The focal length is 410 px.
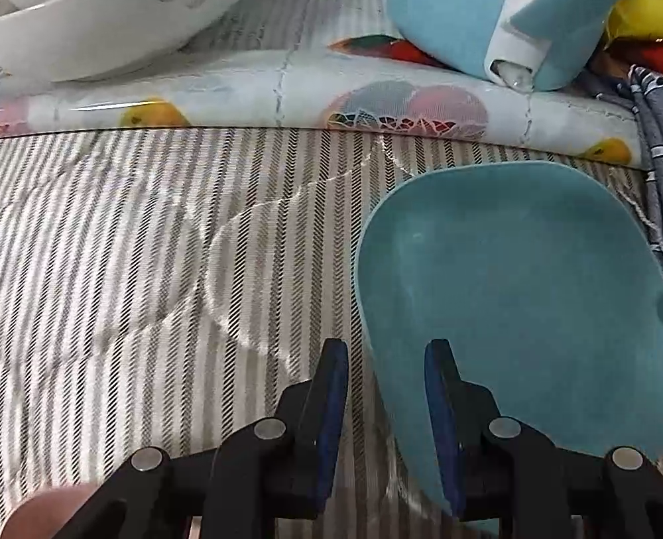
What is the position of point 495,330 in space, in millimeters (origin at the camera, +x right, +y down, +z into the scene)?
(65, 25, 153)

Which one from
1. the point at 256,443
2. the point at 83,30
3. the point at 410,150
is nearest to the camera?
the point at 256,443

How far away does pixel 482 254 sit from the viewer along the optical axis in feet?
0.54

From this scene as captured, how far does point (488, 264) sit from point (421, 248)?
30 mm

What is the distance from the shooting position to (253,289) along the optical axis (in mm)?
160

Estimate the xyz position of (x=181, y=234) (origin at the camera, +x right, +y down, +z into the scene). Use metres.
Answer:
(-0.065, -0.014, 0.167)

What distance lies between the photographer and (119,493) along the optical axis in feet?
0.20

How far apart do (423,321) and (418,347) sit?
0.034 feet

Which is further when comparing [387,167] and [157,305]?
[387,167]

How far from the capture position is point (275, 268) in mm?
164

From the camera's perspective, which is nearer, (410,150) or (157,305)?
(157,305)

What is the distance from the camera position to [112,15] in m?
0.13

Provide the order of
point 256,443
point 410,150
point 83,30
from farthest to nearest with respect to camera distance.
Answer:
point 410,150, point 83,30, point 256,443

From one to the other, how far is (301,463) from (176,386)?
0.09 metres

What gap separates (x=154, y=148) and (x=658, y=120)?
26.5 cm

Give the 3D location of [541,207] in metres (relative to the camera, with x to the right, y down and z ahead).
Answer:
(0.095, -0.028, 0.166)

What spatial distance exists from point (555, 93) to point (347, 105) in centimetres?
12.2

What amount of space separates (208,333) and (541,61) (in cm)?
21.2

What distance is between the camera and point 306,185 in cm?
18.0

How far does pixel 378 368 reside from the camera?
0.14 m

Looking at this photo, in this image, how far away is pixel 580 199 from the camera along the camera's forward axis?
0.525ft

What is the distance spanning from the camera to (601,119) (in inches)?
6.98

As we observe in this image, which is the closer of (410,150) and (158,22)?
(158,22)
